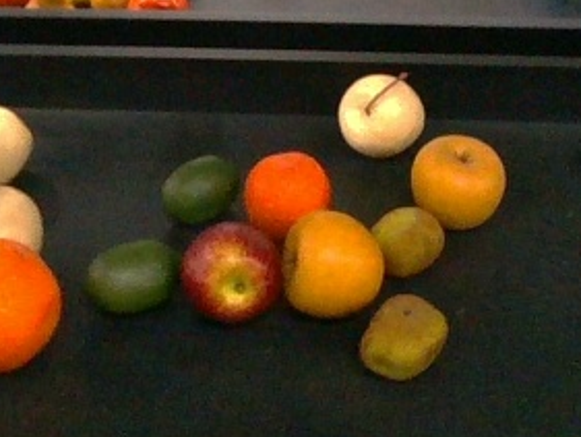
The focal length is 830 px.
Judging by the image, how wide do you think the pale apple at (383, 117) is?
I'd estimate 3.6 inches.
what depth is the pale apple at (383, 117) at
The depth is 33.7 inches.
